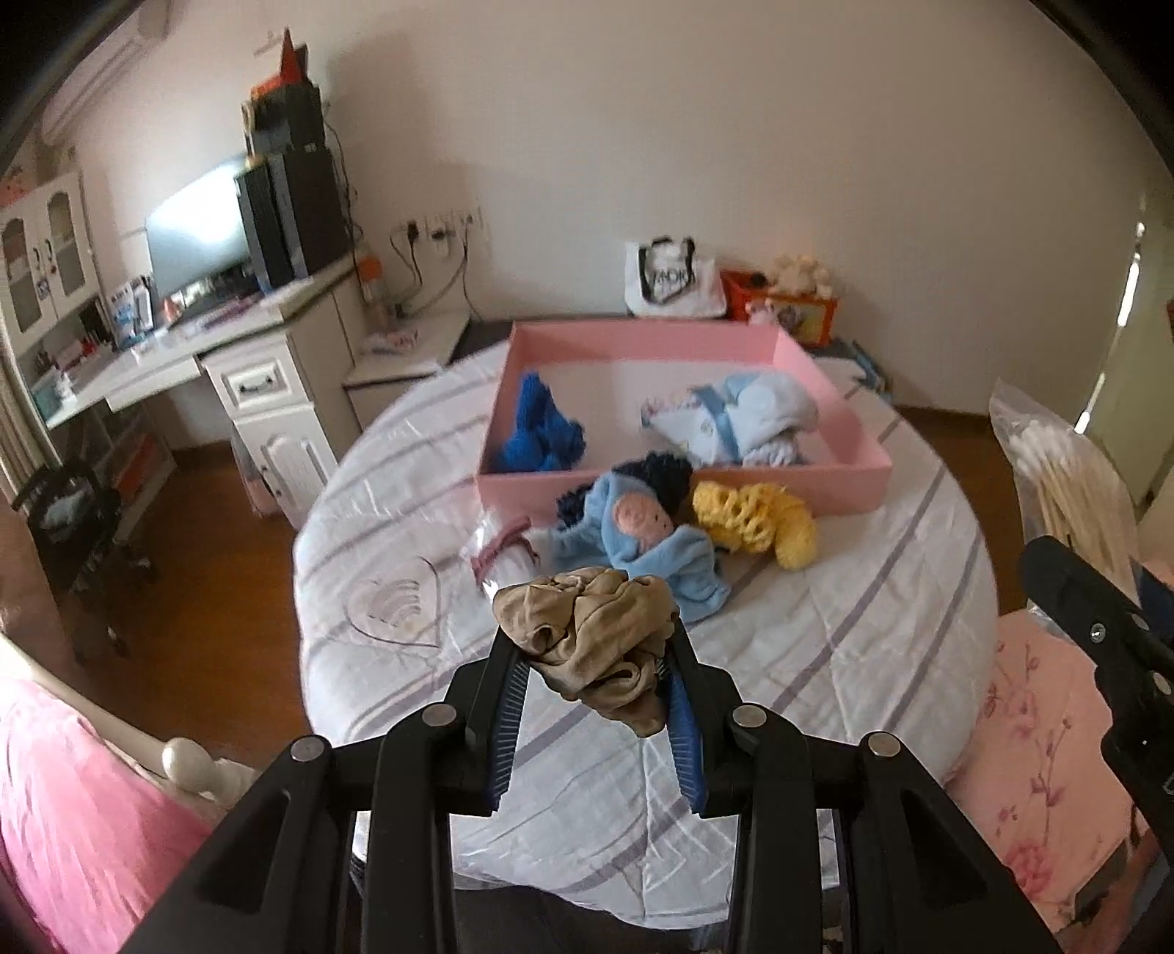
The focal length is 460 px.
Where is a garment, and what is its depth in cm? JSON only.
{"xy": [593, 630], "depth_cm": 9.2}
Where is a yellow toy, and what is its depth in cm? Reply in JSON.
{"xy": [756, 518], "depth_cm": 24.4}
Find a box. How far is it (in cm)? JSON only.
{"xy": [805, 316], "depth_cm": 119.8}
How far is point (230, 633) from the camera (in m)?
1.05
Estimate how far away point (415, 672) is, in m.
0.23
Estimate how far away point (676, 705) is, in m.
0.09
